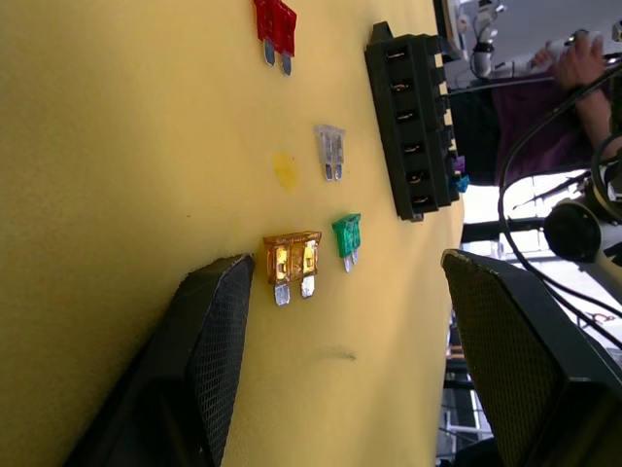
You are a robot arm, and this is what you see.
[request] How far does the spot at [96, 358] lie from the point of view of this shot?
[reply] 0.063 m.
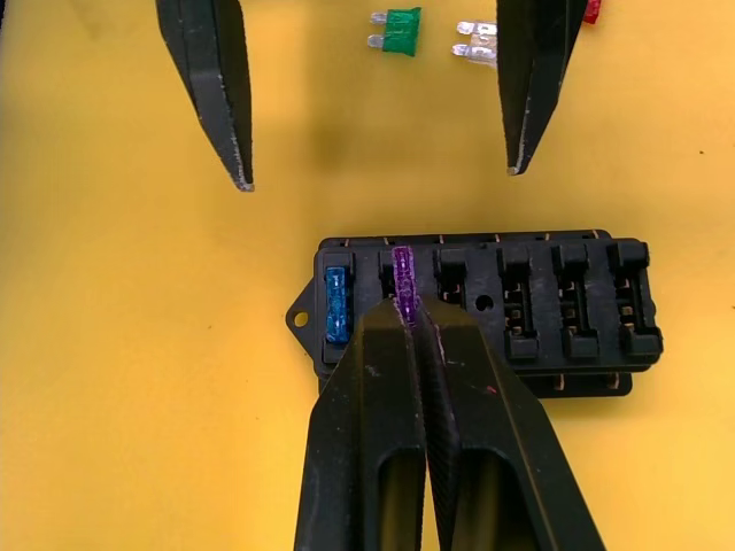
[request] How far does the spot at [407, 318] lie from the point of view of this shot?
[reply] 0.099 m.
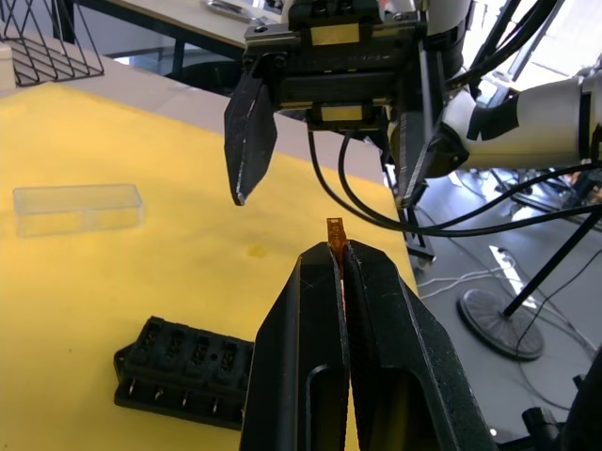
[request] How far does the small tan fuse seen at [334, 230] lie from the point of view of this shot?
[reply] 0.099 m.
